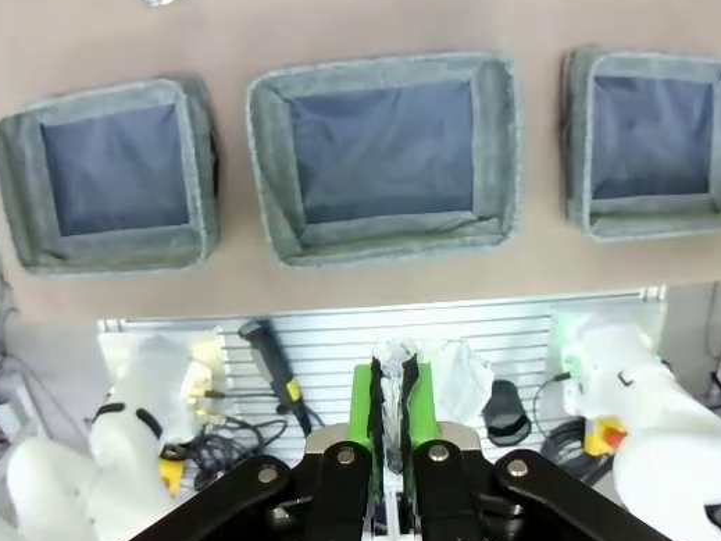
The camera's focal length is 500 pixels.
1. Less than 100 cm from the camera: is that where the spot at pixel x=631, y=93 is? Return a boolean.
True
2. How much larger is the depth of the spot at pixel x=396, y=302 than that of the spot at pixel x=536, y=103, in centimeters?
10.8 cm
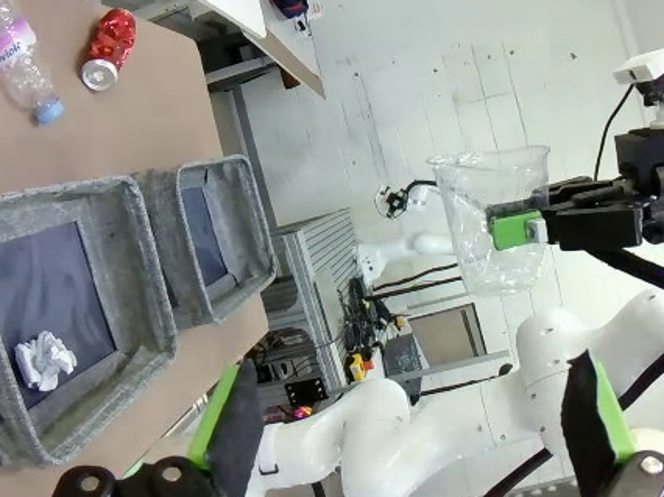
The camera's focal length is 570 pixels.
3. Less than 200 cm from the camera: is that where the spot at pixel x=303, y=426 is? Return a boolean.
True
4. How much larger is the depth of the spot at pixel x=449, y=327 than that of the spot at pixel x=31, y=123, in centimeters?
225.2 cm
